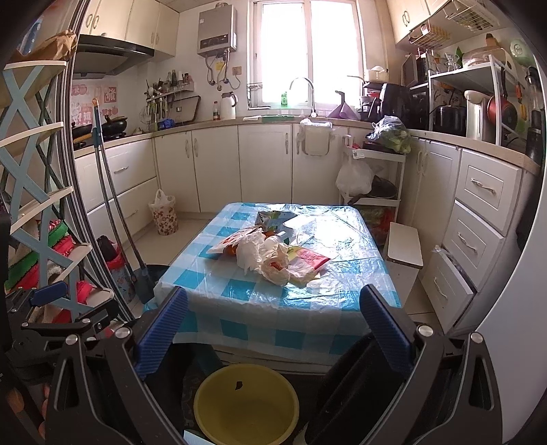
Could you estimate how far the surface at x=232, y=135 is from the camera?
~1.34 metres

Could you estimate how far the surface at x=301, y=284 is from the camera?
~0.41 metres

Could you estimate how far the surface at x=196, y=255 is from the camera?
~0.50 metres

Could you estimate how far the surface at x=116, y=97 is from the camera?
~1.30 metres

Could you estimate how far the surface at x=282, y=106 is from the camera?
~1.69 metres

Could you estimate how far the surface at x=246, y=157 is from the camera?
~1.40 metres

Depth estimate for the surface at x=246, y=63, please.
~1.50 metres

